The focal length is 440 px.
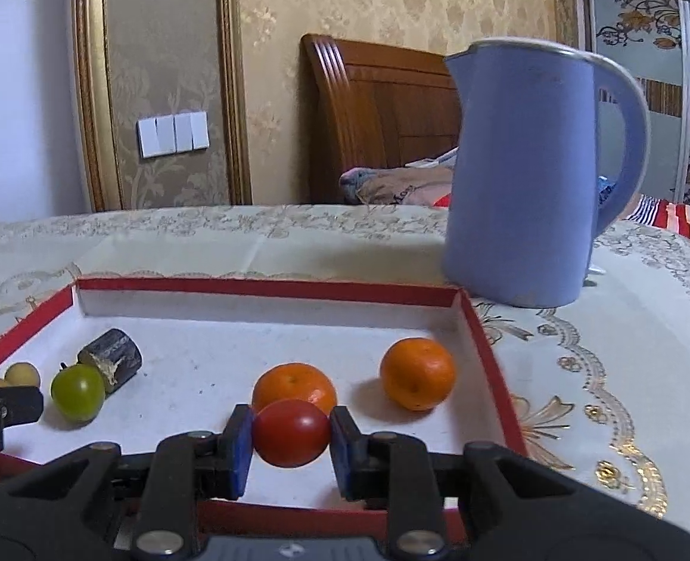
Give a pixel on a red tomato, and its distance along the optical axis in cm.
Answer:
(291, 433), 12.7 cm

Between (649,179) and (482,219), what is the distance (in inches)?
133.13

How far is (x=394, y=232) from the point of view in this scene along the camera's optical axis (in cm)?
54.9

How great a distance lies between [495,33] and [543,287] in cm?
195.8

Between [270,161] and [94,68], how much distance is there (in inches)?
22.04

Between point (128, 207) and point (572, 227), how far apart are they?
92.2 centimetres

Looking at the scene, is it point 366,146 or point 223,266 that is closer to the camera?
point 223,266

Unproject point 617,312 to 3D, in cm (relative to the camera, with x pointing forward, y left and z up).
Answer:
(36.6, -26.2, -2.6)

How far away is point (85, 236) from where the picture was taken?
54.9cm

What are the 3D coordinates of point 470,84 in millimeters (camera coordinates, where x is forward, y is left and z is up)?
(365, -117, 177)

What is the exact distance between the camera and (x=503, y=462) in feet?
0.269

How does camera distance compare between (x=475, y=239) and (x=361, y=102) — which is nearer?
(x=475, y=239)

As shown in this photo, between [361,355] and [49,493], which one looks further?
[361,355]

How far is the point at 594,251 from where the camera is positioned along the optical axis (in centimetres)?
51.3

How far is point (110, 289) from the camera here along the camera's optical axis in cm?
32.8

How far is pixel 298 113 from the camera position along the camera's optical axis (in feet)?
4.045

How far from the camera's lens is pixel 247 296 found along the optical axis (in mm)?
330

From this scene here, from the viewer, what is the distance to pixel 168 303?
332 millimetres
